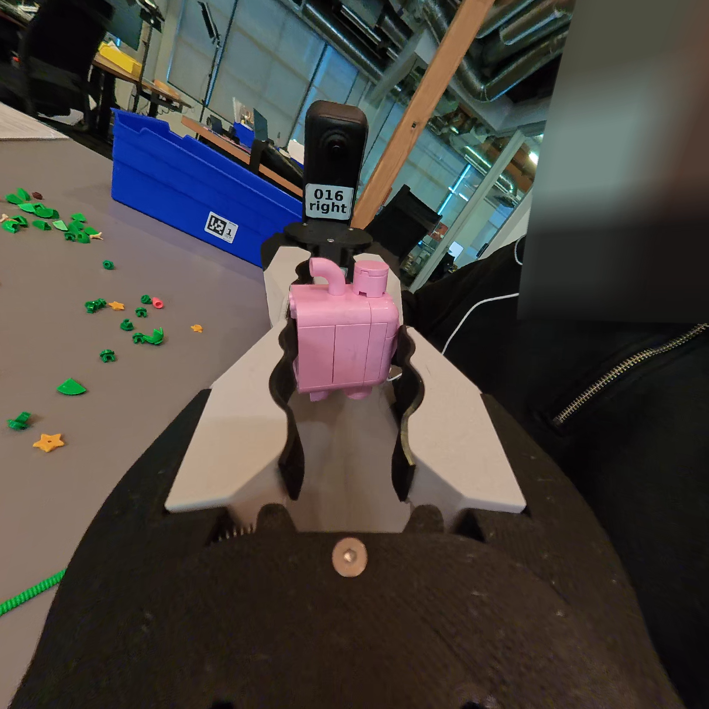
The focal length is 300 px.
- 10in: is the orange star located at <48, 441> farther than that from the camera? True or false?
= False.
- 9in: is the pink lego build located at <341, 345> farther than that from the camera? True or false?
= False.
- 40in: is the blue bin located at <184, 191> farther than that from the camera? True or false?
= False.
- 0.9in: is the spot at <511, 687> farther than that from the camera? True or false?
= True.
- 400in: is the spot at <242, 3> farther than that from the camera? True or false?
= False.
- 6.2in: is the spot at <166, 482> farther than that from the camera? True or false?
= False.
- Range to the spot at <274, 414>? I need it in inches. Just the number.
= 3.3
